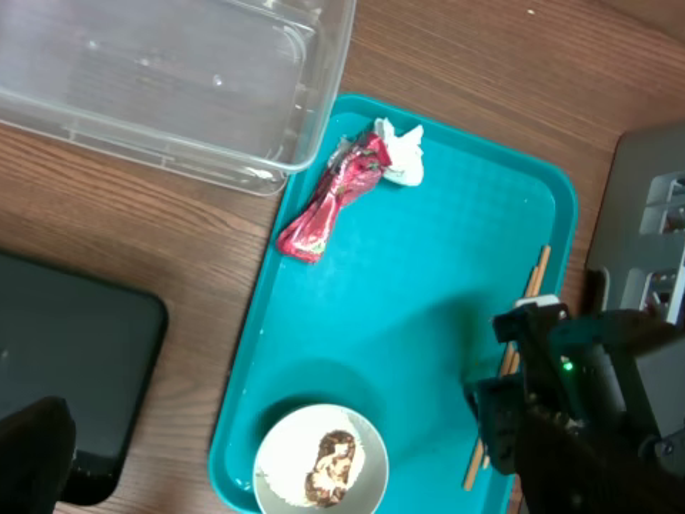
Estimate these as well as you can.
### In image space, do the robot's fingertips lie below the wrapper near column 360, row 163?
Yes.

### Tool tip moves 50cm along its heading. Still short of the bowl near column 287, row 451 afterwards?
No

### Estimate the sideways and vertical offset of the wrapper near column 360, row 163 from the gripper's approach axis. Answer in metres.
It's 0.058m to the right and 0.036m down in the gripper's frame.

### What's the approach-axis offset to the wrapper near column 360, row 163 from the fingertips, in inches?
Something like 13.6in.

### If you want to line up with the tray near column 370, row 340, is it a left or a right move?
Right, no doubt.

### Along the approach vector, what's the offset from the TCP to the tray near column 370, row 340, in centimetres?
30.9cm ahead.

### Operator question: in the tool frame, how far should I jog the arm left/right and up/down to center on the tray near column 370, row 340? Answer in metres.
To center the tray near column 370, row 340 on the tool axis, the gripper moves 0.074m to the right and 0.204m down.

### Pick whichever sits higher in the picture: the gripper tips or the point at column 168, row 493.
In the picture, the gripper tips appear higher than the point at column 168, row 493.

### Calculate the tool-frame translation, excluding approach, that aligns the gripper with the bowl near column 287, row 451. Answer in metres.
Aligning the claw with the bowl near column 287, row 451 in gripper coordinates takes 0.008m to the left and 0.277m down.

